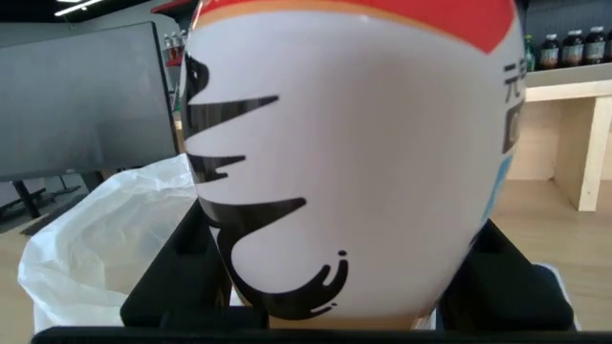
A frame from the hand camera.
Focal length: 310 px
In the real scene, point (x=557, y=214) and point (x=88, y=217) are separated by 599mm, point to point.
Compared with point (x=557, y=214), point (x=151, y=161) is farther from the lens by 243mm.
In camera coordinates, point (x=115, y=184) has a depth of 413mm.
Point (x=125, y=106) lies at roughly 651mm from the camera.
From the camera's viewpoint, the farther of point (x=540, y=159) and point (x=88, y=217) is point (x=540, y=159).
Straight-line distance, point (x=143, y=229) to point (x=540, y=159): 616mm.
